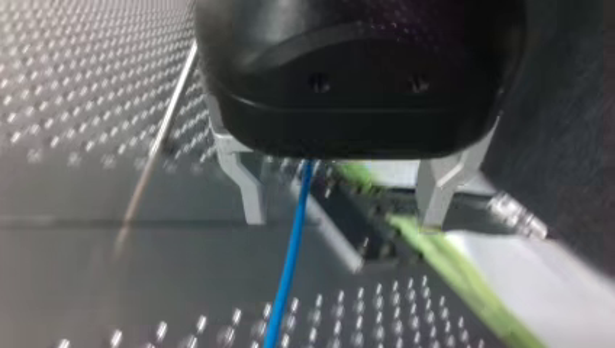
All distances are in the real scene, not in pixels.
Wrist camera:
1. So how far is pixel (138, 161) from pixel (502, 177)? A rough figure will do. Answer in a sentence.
The 3D distance between pixel (138, 161) and pixel (502, 177) comes to 563 millimetres.
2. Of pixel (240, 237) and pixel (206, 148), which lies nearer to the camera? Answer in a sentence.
Between pixel (240, 237) and pixel (206, 148), the lens is nearest to pixel (240, 237).
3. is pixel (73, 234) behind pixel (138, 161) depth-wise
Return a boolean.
false
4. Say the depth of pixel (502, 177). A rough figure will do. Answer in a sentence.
The camera is separated from pixel (502, 177) by 680 millimetres.
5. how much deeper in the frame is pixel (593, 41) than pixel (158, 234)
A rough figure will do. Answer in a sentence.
The range offset of pixel (593, 41) beyond pixel (158, 234) is 331 millimetres.
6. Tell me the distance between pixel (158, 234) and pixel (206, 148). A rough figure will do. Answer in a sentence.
The distance of pixel (158, 234) from pixel (206, 148) is about 118 millimetres.
